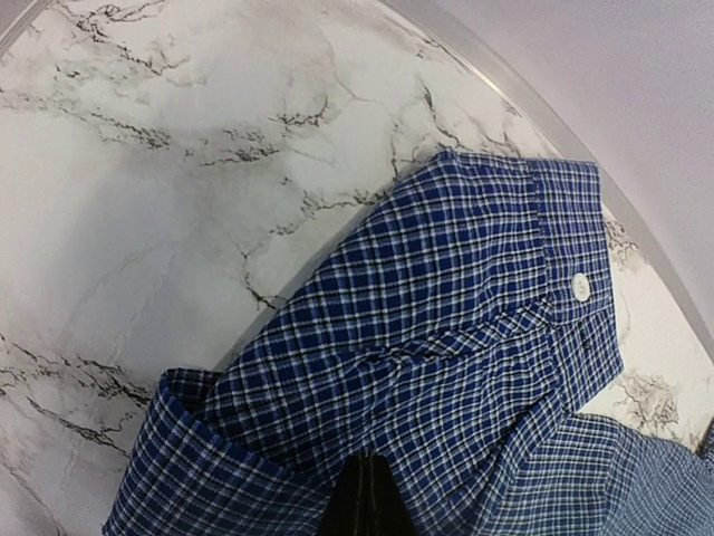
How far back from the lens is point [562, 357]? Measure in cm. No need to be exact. 14cm.
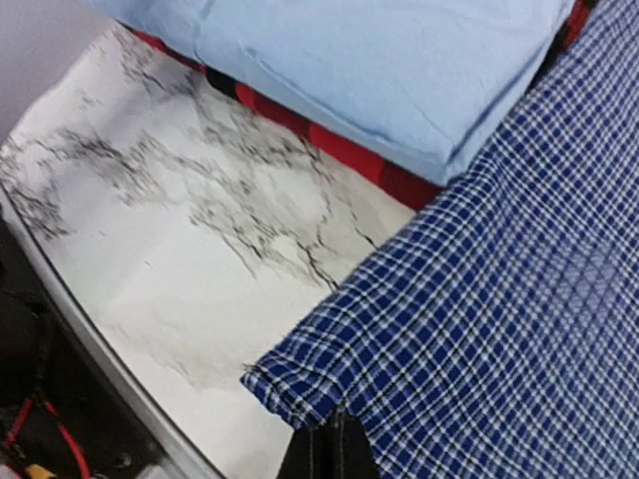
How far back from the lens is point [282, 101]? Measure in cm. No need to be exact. 17cm.
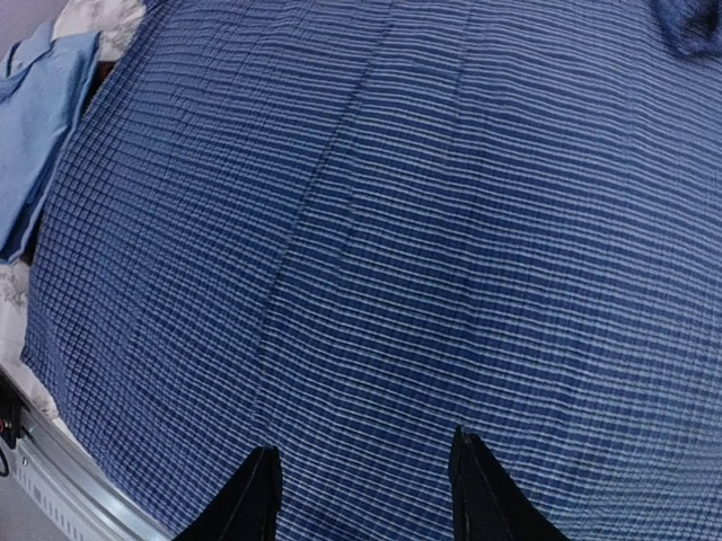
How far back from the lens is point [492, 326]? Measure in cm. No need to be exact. 19cm.
